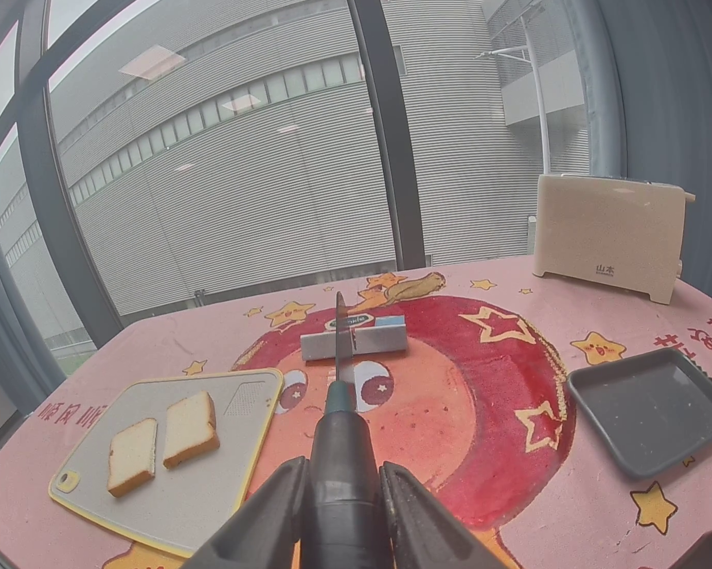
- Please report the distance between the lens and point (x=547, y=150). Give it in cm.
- 73.3 centimetres.
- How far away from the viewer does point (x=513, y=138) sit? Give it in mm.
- 760 millimetres.
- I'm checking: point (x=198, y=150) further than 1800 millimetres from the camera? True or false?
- False.
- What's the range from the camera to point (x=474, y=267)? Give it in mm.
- 472 millimetres.
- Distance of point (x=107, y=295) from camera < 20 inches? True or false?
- False.
